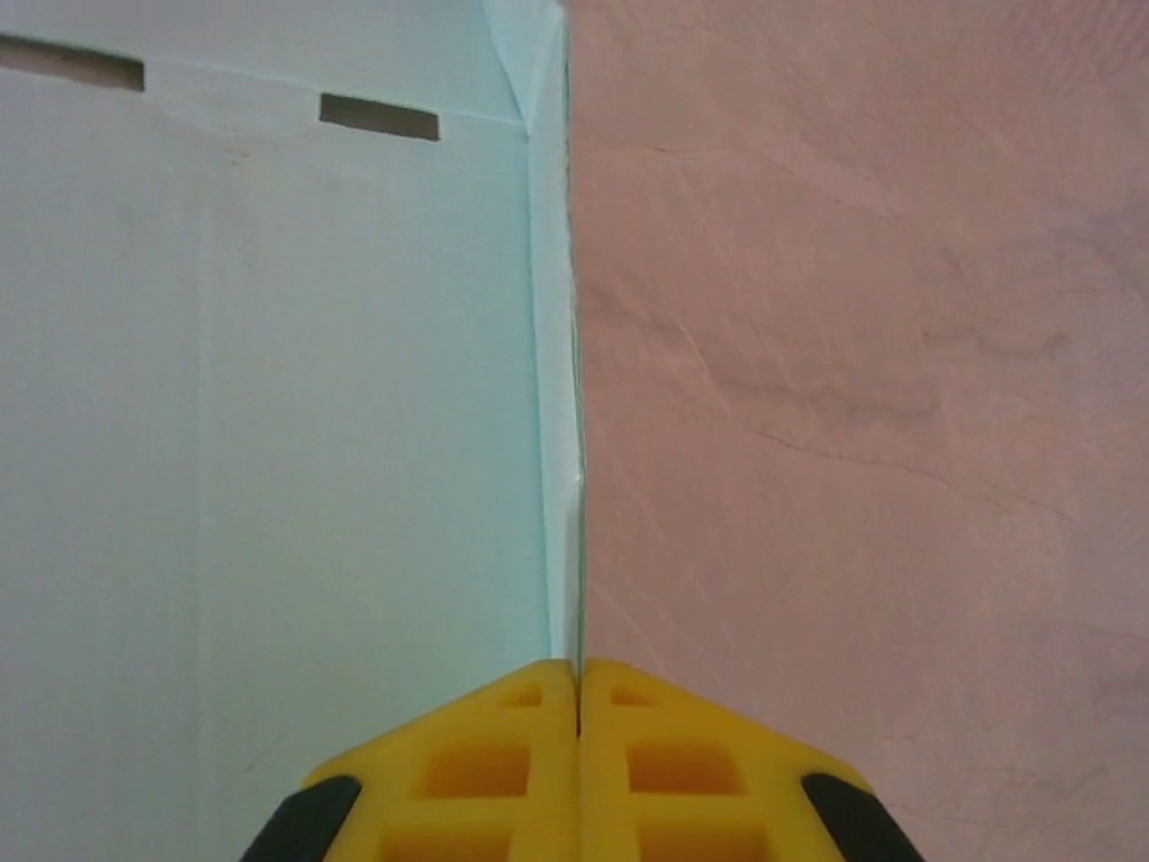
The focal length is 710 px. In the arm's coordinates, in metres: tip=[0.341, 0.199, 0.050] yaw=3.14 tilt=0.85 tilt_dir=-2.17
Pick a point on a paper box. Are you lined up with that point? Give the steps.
Paper box: at (270, 395)
Going straight down, the gripper lands at: (465, 673)
Error right in the image ≈ -0.036 m
Error up in the image ≈ 0.045 m
Image right, in the arm's axes = (cos(yaw), sin(yaw)) = (cos(3.14), sin(3.14)) = (-1.000, 0.002)
Image up, in the arm's axes = (-sin(yaw), cos(yaw)) = (-0.002, -1.000)
Move = error right × image right + error up × image up = -0.036 × (-1.000, 0.002) + 0.045 × (-0.002, -1.000) = (0.036, -0.045) m
Target = tip + move = (0.341, 0.199) + (0.036, -0.045) = (0.377, 0.154) m
Distance to move = √(0.036² + (-0.045)²) = 0.058 m
Lined up (within 0.02 m)? 0.058 ≥ 0.02, so no
